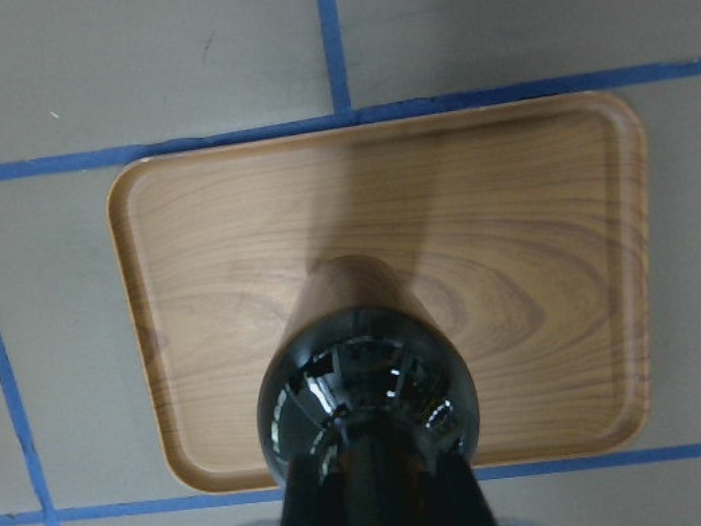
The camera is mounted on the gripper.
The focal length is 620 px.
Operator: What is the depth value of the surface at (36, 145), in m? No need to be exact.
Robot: 0.36 meters
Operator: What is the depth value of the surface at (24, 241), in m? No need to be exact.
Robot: 0.38 meters
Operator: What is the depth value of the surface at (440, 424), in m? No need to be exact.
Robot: 0.18 meters
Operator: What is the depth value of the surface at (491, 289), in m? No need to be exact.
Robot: 0.38 meters
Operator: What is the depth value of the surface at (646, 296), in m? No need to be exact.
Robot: 0.38 meters
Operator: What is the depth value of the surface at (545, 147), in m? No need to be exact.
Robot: 0.36 meters
